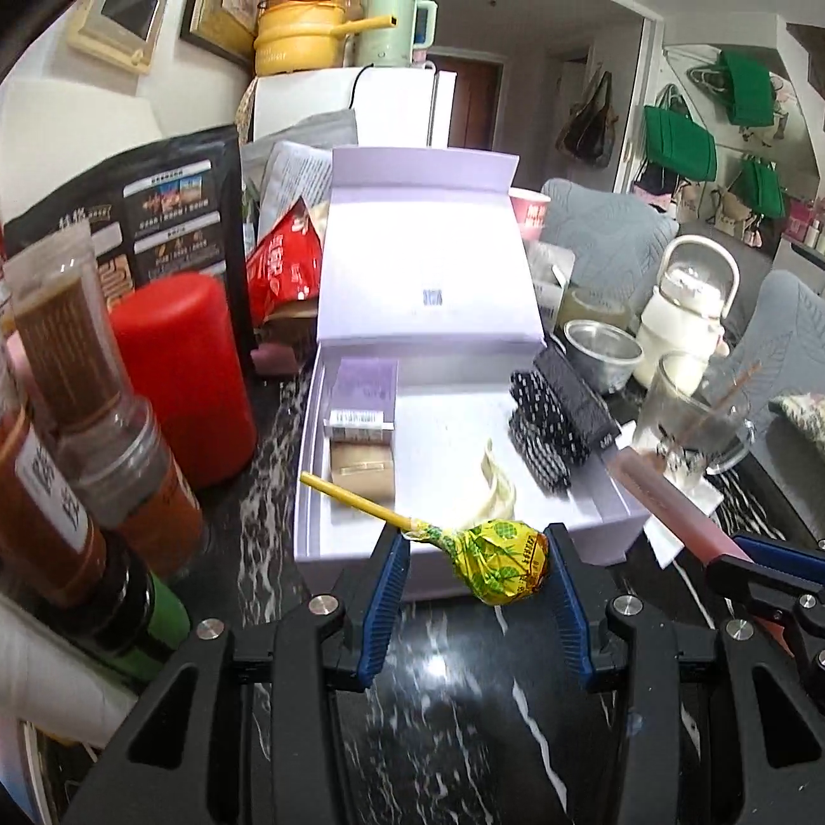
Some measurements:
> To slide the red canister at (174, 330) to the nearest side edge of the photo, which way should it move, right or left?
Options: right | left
left
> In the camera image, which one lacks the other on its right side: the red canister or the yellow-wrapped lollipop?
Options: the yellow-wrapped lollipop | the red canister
the yellow-wrapped lollipop
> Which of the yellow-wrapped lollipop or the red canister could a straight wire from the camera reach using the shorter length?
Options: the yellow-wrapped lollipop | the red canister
the yellow-wrapped lollipop
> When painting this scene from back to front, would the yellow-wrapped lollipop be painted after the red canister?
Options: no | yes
yes
